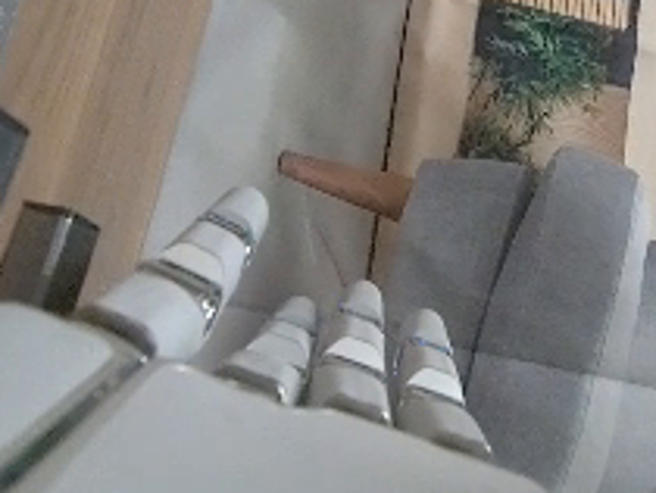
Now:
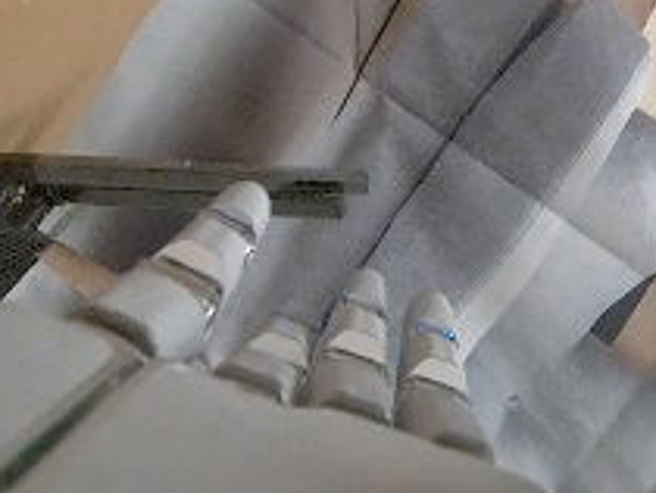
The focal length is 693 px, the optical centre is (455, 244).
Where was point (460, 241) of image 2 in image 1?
[525, 448]
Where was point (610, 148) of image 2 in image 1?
[639, 291]
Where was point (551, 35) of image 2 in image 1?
[537, 208]
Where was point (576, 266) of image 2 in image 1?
[652, 422]
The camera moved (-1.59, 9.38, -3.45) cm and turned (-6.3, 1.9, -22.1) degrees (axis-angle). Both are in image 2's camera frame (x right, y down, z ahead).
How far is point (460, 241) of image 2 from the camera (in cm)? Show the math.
Match in image 1: (525, 448)
Lens distortion: small, but non-square pixels can throw off triangulation
Estimated depth ≈ 57.1 cm
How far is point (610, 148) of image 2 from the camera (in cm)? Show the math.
Match in image 1: (639, 291)
Lens distortion: small, but non-square pixels can throw off triangulation
Estimated depth ≈ 55.0 cm
